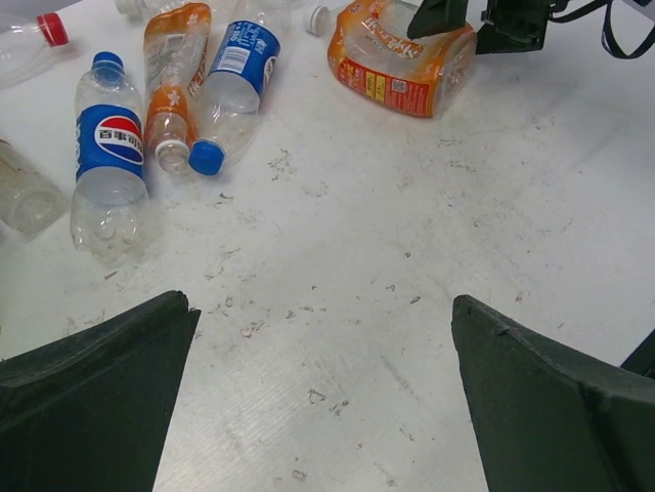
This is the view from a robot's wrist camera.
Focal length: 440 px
Looking at this photo, what's the depth of pixel (641,300)? Answer in a sentence. As far as I can tell, pixel (641,300) is 40.4 cm from the camera.
I want to know how far pixel (490,103) is from the camera. Answer in a sentence. The estimated depth of pixel (490,103) from the camera is 49.9 cm.
What's the distance to pixel (37,191) from the camera position? Answer in a sentence. The distance from the camera to pixel (37,191) is 39.5 cm.
